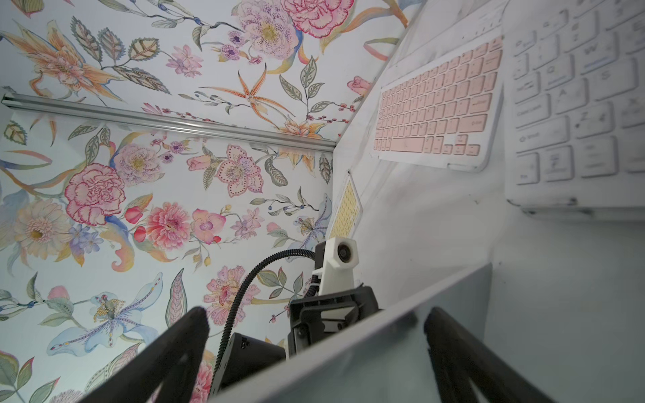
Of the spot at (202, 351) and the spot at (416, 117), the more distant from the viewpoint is the spot at (416, 117).
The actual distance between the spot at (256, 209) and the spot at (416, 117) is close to 542 millimetres.
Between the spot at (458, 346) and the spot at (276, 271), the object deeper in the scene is the spot at (276, 271).
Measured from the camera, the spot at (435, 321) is 89 millimetres away.
